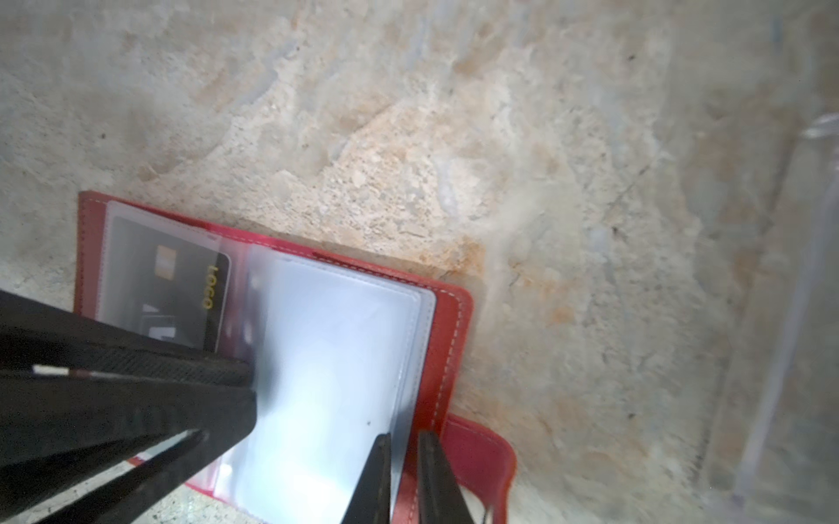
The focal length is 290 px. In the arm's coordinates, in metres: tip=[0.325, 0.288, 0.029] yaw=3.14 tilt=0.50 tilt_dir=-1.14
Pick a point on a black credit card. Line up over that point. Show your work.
Black credit card: at (173, 280)
Going straight down, the gripper lands at: (406, 436)
Gap right in the picture: about -0.096 m
Gap up in the picture: about 0.051 m
Picture right, in the arm's axes = (cos(yaw), sin(yaw)) = (cos(3.14), sin(3.14)) = (-1.000, 0.002)
Picture up, in the arm's axes = (-sin(yaw), cos(yaw)) = (-0.002, -1.000)
Move = gap right * picture right + gap up * picture up = -0.096 * (-1.000, 0.002) + 0.051 * (-0.002, -1.000) = (0.096, -0.051) m
New position = tip + move = (0.325, 0.288) + (0.096, -0.051) = (0.421, 0.237) m
Length of the move = sqrt(0.096^2 + (-0.051)^2) = 0.109 m
Lined up already (within 0.02 m)? 0.109 >= 0.02, so no
